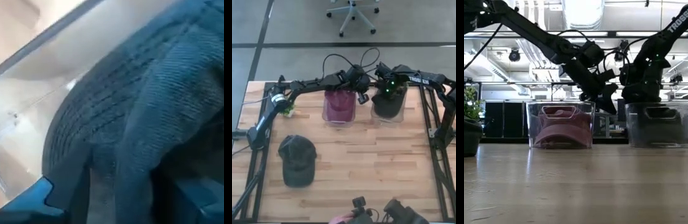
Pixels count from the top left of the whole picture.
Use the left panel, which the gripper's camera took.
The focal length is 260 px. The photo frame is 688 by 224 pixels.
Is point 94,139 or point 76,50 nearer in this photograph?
point 94,139

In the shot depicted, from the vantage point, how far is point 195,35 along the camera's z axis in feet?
0.292

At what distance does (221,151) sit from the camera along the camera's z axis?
0.370 feet

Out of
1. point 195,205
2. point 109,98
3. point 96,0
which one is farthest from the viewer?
point 96,0

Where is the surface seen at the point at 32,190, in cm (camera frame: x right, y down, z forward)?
(-2.0, 2.0, 6.6)

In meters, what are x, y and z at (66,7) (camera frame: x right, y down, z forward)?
(-0.025, -0.057, 0.144)

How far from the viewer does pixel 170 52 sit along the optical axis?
0.297 ft

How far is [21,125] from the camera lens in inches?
6.67

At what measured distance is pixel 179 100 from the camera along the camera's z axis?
82mm

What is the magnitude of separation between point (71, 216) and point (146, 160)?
32 mm

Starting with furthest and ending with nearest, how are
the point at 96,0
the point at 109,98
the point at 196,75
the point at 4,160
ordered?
the point at 4,160
the point at 96,0
the point at 109,98
the point at 196,75

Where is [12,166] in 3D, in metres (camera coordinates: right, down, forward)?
(-0.069, 0.038, 0.180)

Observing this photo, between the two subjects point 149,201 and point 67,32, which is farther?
point 67,32

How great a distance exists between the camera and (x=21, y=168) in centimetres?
17.8

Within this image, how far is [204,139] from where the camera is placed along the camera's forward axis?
4.13 inches

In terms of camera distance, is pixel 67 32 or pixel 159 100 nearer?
pixel 159 100

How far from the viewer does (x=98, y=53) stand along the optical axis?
0.147 m

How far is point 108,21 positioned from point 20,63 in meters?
0.059

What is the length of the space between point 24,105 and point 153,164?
0.106 metres

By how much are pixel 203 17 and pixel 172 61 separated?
0.019 meters

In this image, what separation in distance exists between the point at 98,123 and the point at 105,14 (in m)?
0.066

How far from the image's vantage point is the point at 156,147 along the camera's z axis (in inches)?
3.29

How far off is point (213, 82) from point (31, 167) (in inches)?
5.30
